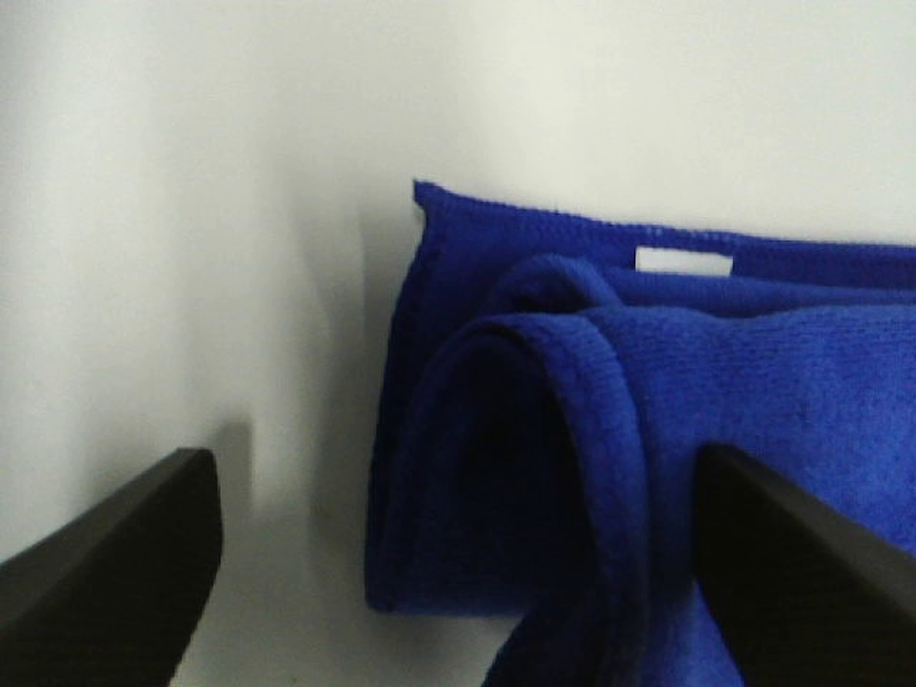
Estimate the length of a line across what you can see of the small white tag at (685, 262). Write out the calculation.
True size ~ 2.6 cm
Opposite edges: (635, 258), (732, 266)
Size in the image = sqrt((732 - 635)**2 + (266 - 258)**2) = 97 px
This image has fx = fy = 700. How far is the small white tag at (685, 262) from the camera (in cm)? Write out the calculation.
Distance = focal length * true size / size in the image = 700 * 2.6 / 97 = 18.8 cm
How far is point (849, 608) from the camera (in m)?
0.078
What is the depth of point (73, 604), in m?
0.076
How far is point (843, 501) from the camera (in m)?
0.127
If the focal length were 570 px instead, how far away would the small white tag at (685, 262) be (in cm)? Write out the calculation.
Distance = focal length * true size / size in the image = 570 * 2.6 / 97 = 15.3 cm
